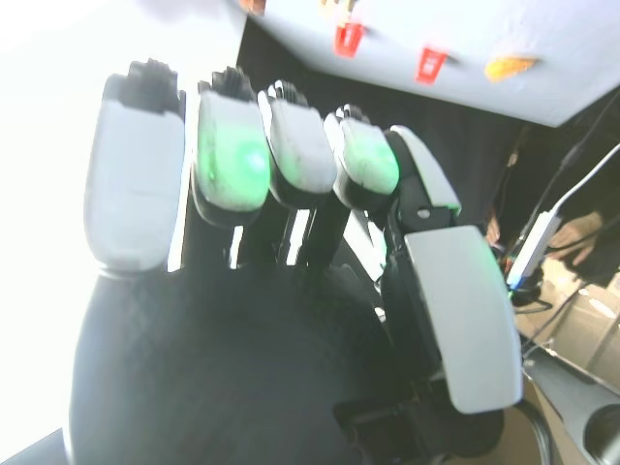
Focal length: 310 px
[request] Are the camera and the surface at <510, 52> separated by more than 8.4 in? Yes or no?
[reply] Yes.
[request] how about the surface at <486, 126>, is it farther than 20 in from the camera
Yes or no?
[reply] Yes.
[request] What distance separates the surface at <374, 106> from the camera? Tell me briefly.
[reply] Roughly 30.6 in from the viewpoint.
[request] Is the surface at <444, 160> less than 77 in away from where the picture was taken? Yes or no?
[reply] Yes.
[request] the depth at the surface at <510, 46>? Answer in a sentence.
[reply] It's about 14.9 in away.
